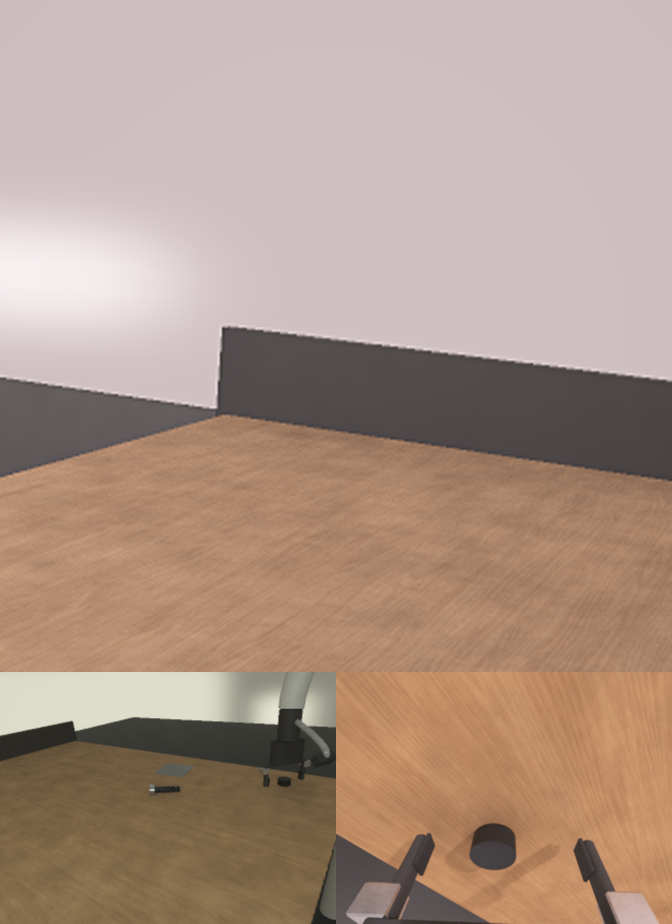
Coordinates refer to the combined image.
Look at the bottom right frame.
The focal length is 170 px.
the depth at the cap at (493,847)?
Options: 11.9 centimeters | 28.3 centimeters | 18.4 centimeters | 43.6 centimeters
11.9 centimeters

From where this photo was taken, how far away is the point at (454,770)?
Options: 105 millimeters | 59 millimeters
105 millimeters

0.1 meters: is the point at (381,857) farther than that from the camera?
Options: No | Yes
Yes

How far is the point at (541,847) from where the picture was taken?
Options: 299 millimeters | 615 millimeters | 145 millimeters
145 millimeters

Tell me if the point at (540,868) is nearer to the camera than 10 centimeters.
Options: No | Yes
No

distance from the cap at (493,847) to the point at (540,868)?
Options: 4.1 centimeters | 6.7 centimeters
6.7 centimeters

